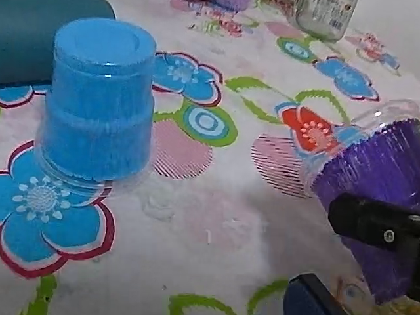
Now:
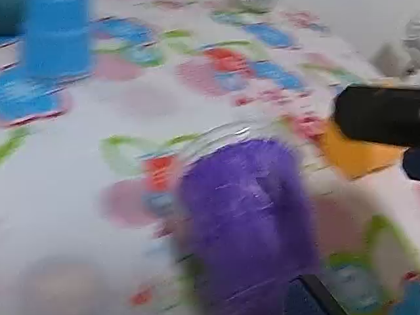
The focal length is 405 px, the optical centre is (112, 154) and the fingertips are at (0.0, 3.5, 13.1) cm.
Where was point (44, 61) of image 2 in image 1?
[79, 158]
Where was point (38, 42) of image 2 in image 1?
[69, 130]
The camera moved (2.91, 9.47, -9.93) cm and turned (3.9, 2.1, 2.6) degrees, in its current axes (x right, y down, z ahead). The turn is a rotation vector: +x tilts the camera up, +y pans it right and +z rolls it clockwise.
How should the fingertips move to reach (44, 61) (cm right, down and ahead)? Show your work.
Same point in image 1: (79, 158)
Lens distortion: small
Corrected for the turn = (79, 158) rotated by (-3.9, -2.1, -2.6) degrees = (65, 188)
Disparity in y = 188 - 61 = 127 px
Pixels from centre = 188 - 154 = 34 px
Depth = (focal length * move down - pixels from centre * move ahead) / disparity = (405 * 9.47 - 34 * (-9.93)) / 127 = (3835.35 - (-337.62)) / 127 = 4172.97 / 127 = 32.9 cm
Right of the camera: about -5.7 cm
Down from the camera: about -7.8 cm
Offset = (right, down, depth) - fingertips = (-5.7, -7.8, 32.9) - (0.0, 3.5, 13.1) = (-5.7, -11.3, 19.8) cm
Would the fingertips close on that exact spot? no
